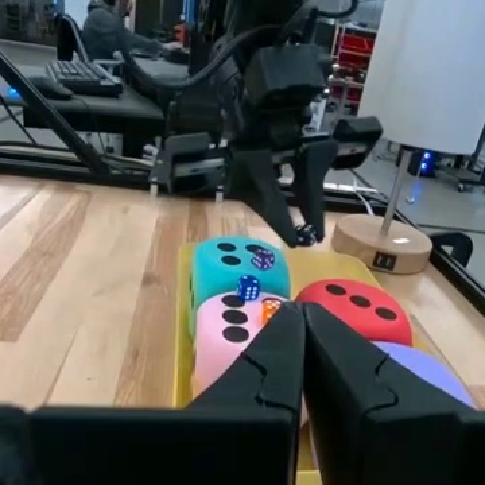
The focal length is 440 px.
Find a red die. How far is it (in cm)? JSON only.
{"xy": [361, 305], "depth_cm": 34.1}
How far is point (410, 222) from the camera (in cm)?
73.5
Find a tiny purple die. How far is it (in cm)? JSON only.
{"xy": [248, 282], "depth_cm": 32.6}
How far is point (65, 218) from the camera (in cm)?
58.3
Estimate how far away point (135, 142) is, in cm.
102.2
